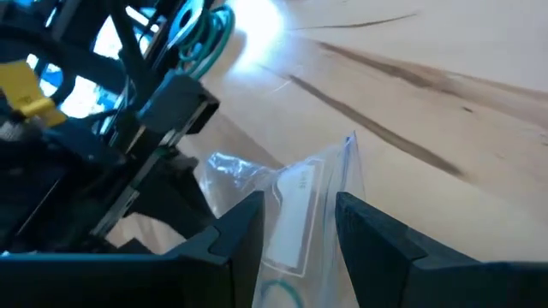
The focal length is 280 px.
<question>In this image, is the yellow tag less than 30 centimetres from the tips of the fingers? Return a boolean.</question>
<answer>True</answer>
